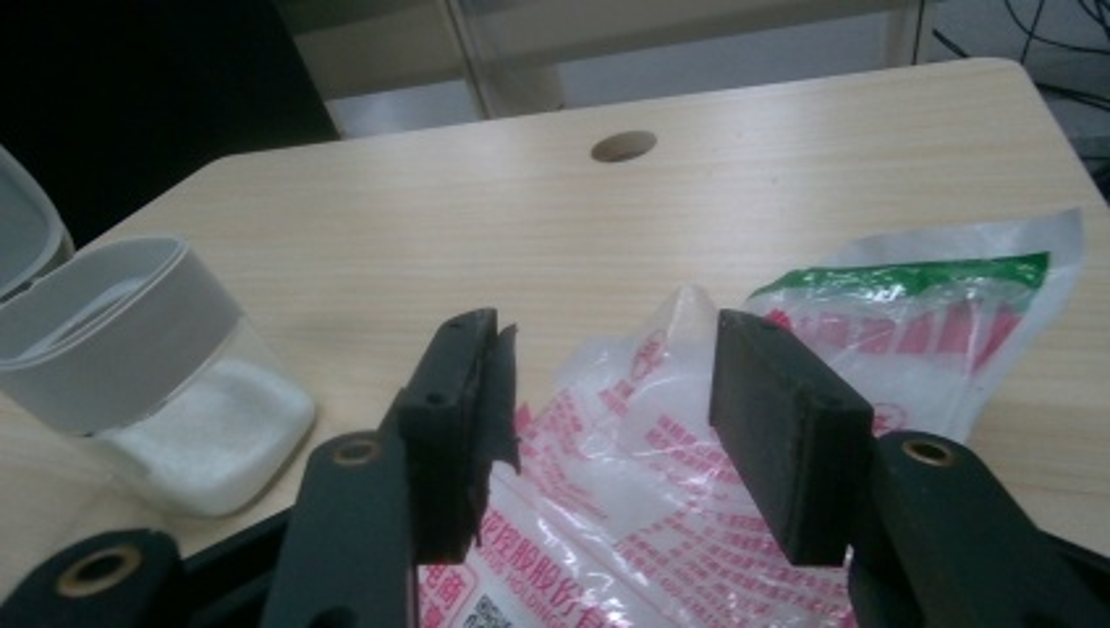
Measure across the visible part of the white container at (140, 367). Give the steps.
Physical size ≈ 12.6 cm
Edges: (57, 271), (246, 502)
Apparent size = sqrt((246 - 57)^2 + (502 - 271)^2) = 298 px
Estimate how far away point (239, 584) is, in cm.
6.4
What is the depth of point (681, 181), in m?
0.37
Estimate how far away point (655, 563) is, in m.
0.15
